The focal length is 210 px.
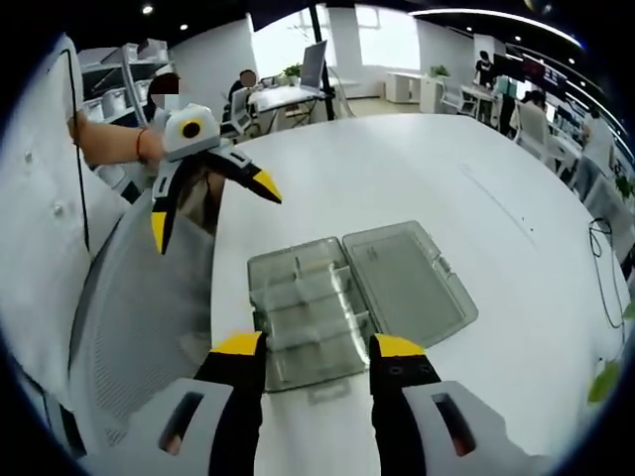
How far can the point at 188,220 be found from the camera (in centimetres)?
31.5

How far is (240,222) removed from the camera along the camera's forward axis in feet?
1.24

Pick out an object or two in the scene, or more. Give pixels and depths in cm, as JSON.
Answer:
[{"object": "box", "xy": [260, 307], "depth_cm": 22.3}]

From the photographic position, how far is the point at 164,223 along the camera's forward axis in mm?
183

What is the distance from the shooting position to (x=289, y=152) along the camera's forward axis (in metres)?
0.56

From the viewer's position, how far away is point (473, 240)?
276mm

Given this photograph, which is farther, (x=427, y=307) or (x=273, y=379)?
(x=427, y=307)

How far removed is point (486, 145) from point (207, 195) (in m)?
1.23

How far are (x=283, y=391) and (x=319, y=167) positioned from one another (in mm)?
449

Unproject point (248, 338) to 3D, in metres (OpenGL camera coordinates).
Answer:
(-0.035, -0.049, -0.094)

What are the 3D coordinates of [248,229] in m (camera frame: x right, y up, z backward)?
(-0.124, 0.023, -0.359)

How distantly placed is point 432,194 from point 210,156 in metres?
0.39

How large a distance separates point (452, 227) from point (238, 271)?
35.4cm

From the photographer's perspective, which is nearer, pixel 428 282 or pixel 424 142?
pixel 428 282

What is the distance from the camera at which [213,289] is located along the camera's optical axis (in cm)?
28.3

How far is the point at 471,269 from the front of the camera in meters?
0.24

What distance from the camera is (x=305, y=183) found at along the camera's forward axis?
1.415ft
